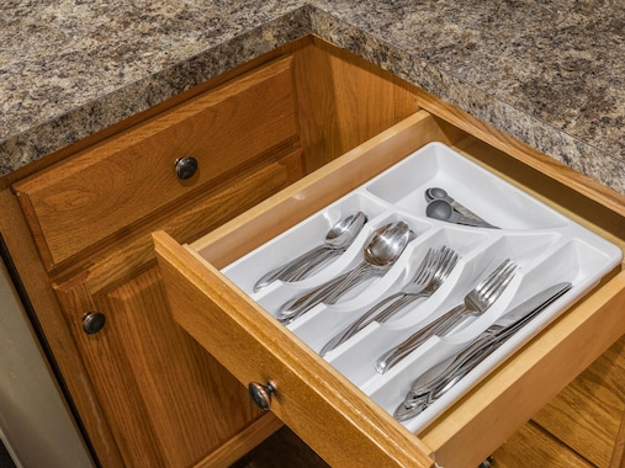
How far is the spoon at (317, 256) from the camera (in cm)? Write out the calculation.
Edges: (256, 292), (365, 213)
Actual size across the line of sight ≈ 15.8 cm
Size in the image = √((365 − 256)² + (292 − 213)²) = 135 px
Focal length ≈ 850 px
Depth = focal length × actual size ÷ size in the image = 850 × 15.8 ÷ 135 = 99.5 cm
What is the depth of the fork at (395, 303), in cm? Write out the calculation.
Edges: (323, 356), (445, 246)
Actual size across the line of sight ≈ 18.9 cm
Size in the image = √((445 − 323)² + (356 − 246)²) = 164 px
Depth = focal length × actual size ÷ size in the image = 850 × 18.9 ÷ 164 = 98.0 cm
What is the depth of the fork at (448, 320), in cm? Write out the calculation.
Edges: (379, 373), (517, 266)
Actual size across the line of sight ≈ 19.4 cm
Size in the image = √((517 − 379)² + (373 − 266)²) = 175 px
Depth = focal length × actual size ÷ size in the image = 850 × 19.4 ÷ 175 = 94.2 cm
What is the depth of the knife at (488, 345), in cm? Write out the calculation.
Edges: (413, 398), (571, 283)
Actual size across the line of sight ≈ 20.3 cm
Size in the image = √((571 − 413)² + (398 − 283)²) = 195 px
Depth = focal length × actual size ÷ size in the image = 850 × 20.3 ÷ 195 = 88.5 cm
